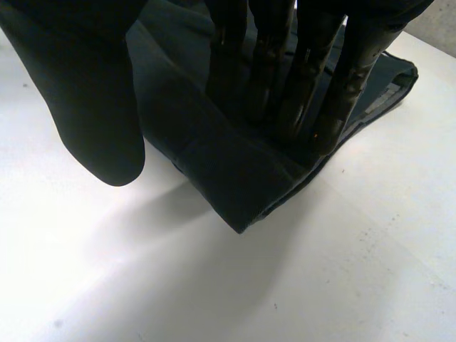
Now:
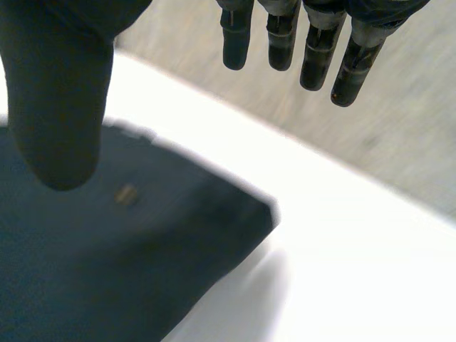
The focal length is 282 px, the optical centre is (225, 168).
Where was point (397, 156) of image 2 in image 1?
out of view
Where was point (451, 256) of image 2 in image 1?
out of view
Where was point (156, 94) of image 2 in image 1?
out of view
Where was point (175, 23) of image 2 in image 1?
out of view
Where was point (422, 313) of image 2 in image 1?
out of view
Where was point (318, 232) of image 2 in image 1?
[422, 105]
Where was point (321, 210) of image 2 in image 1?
[427, 90]
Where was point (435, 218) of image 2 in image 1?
out of view
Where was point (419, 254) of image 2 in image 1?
out of view
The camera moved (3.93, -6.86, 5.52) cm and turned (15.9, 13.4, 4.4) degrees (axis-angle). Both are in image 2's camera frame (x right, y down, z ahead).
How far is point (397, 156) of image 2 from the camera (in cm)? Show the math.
In image 1: out of view, so can't triangulate
Depth by eye ≈ 55.6 cm
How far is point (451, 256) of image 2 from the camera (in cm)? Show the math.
In image 1: out of view, so can't triangulate
Depth by eye ≈ 41.3 cm
